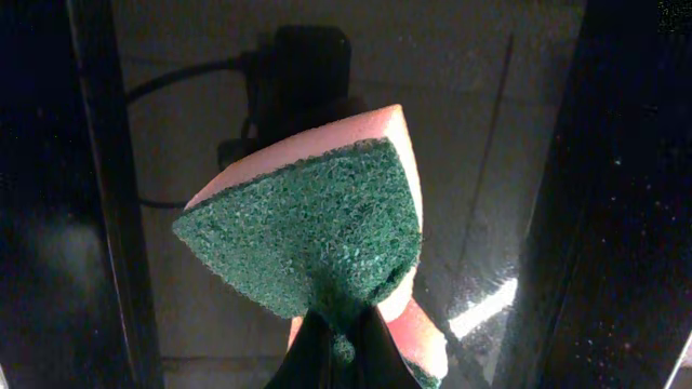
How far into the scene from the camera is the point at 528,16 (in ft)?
0.366

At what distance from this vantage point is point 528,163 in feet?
0.422

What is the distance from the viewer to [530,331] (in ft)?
0.504

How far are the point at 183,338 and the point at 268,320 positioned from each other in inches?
1.34

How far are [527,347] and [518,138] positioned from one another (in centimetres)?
9.7

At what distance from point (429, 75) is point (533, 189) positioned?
0.060 m

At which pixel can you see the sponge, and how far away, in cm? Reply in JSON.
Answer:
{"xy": [314, 238], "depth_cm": 9.1}

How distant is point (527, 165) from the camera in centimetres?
12.9

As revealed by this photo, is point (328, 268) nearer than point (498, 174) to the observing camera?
Yes

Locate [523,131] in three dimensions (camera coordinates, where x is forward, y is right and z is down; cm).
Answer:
(12.4, 6.3, -2.3)

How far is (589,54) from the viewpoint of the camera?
0.118 metres

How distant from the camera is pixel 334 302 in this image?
0.092 m

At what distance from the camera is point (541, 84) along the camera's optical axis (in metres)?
0.119

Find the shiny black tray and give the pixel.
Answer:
(626, 216)

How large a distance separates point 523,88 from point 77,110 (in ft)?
0.469

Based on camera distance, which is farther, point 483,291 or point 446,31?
point 483,291

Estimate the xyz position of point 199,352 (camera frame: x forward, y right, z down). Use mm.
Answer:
(140, -59, 63)

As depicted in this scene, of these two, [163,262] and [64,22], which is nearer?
[64,22]

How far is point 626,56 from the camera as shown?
0.114 m
